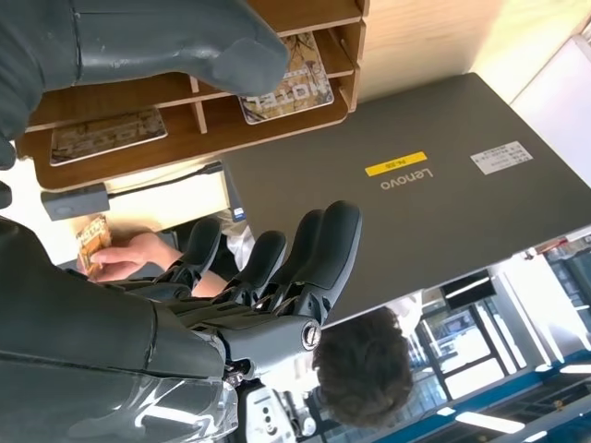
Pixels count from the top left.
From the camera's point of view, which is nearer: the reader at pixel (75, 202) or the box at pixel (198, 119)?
The box
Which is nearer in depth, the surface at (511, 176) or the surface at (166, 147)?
The surface at (166, 147)
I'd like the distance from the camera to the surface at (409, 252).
Approximately 39.4 cm
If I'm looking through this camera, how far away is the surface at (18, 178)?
Approximately 40.5 cm
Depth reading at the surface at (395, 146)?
Approximately 47.0 cm
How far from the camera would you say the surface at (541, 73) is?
Approximately 61.4 cm
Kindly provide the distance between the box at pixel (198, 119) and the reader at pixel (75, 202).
Approximately 30.1 cm
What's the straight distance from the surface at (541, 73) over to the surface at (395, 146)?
Approximately 32.4 cm
